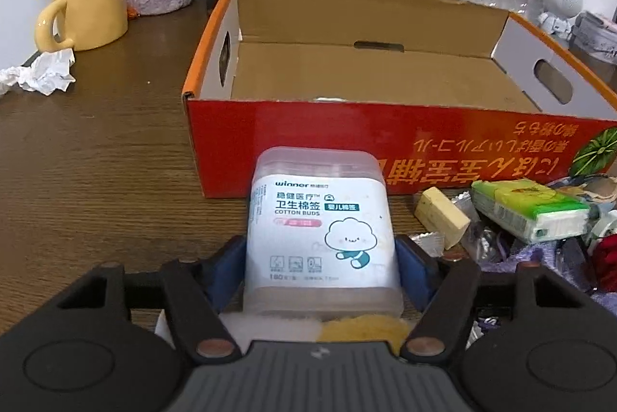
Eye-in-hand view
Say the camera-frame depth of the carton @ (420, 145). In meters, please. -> around 0.193 m
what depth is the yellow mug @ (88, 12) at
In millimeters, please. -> around 321 mm
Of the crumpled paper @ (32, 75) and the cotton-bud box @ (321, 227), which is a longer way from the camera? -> the crumpled paper
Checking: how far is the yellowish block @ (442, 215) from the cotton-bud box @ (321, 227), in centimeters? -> around 8.2 cm
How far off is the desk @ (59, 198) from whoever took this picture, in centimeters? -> around 19.1 cm
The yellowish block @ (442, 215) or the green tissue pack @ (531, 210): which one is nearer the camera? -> the green tissue pack
